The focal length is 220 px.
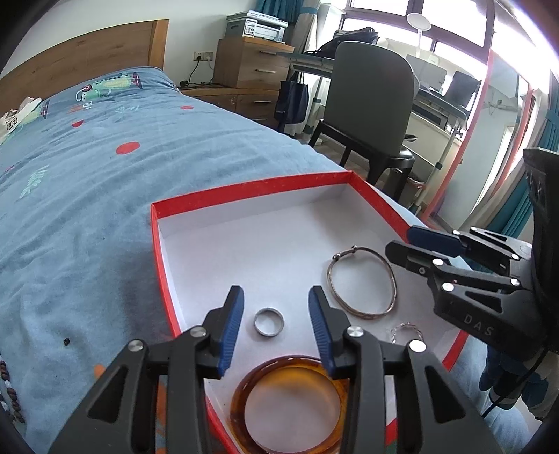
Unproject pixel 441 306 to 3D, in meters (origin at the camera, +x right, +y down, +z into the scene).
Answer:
(0.088, 0.038, 0.084)

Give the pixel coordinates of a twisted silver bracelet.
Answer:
(407, 332)

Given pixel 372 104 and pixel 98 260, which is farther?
pixel 372 104

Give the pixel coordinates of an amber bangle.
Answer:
(290, 401)

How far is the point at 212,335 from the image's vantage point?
0.07 m

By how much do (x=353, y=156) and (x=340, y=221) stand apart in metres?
1.67

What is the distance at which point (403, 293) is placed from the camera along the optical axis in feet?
0.56

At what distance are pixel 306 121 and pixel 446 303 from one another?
1850 millimetres

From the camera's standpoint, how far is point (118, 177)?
0.21 metres

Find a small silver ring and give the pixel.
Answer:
[268,321]

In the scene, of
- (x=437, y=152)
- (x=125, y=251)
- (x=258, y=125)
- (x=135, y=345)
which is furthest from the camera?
(x=437, y=152)

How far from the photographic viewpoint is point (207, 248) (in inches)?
6.42

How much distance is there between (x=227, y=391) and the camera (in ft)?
0.32

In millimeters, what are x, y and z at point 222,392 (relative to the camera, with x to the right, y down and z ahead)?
(-31, 91, 97)

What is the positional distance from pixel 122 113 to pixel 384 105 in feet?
2.92

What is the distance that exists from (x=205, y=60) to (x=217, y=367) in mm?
1959

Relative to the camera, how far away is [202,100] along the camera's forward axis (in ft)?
3.86

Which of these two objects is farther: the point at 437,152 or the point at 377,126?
the point at 437,152

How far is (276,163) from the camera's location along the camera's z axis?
28.2 centimetres

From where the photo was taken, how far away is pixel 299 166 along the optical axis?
0.974 ft

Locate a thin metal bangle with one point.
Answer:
[363,283]

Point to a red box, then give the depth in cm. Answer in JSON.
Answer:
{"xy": [252, 186], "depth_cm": 17.5}

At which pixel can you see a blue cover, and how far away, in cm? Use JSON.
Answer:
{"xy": [105, 209], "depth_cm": 16.9}
